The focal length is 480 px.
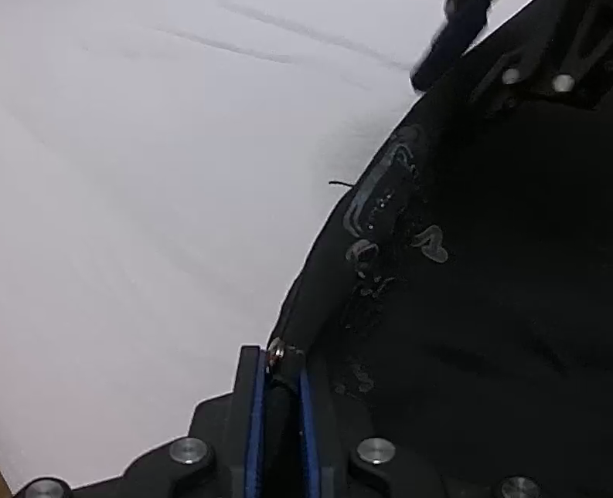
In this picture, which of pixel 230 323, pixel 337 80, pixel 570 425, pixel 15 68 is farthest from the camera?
pixel 15 68

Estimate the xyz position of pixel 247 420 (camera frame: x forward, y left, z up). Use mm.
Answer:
(92, 12, -35)

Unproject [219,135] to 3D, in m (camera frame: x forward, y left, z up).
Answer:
(0.294, 0.055, 0.072)

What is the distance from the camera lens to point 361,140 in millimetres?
265

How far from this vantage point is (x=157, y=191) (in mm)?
276

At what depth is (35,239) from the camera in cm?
27.1

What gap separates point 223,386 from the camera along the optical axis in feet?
0.655

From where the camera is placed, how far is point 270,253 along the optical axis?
0.235 metres

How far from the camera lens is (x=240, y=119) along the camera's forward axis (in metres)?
0.299

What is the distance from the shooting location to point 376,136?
0.865ft

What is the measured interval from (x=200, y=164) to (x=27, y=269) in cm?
12.8

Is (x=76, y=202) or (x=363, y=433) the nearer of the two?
(x=363, y=433)

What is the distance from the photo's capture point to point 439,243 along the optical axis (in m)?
0.193

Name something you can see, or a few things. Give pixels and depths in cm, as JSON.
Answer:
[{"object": "white bed sheet", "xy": [125, 132], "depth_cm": 31.6}]

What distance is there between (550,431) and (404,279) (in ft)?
0.276

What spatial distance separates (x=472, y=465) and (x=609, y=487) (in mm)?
60

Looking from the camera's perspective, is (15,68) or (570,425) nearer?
(570,425)

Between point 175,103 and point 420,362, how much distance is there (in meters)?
0.253
